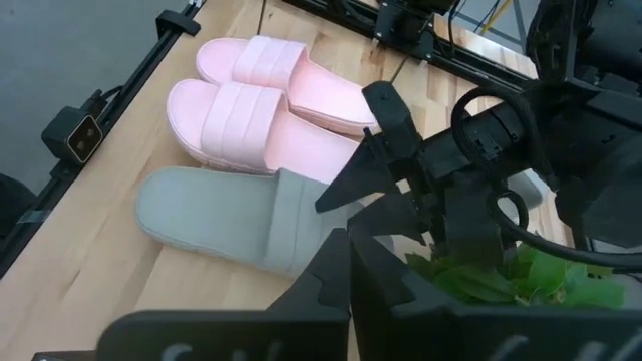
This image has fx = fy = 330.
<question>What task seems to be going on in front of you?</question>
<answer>Arranging slippers on a table</answer>
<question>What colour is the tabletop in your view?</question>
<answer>The tabletop is a light wood colour.</answer>
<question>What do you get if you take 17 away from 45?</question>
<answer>Taking 17 away from 45 leaves 28.</answer>
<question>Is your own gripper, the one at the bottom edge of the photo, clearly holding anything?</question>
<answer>No, nothing can be clearly seen held in my gripper.</answer>
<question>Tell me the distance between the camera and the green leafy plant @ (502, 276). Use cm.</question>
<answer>26.0 centimeters.</answer>
